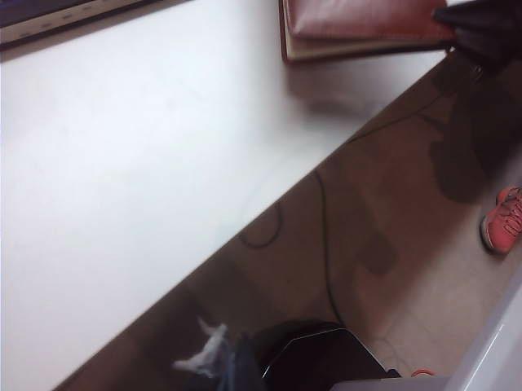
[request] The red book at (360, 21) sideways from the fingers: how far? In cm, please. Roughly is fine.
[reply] right: 8cm
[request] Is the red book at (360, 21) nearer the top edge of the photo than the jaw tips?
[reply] yes
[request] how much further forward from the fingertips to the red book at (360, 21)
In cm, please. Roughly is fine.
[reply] 28cm
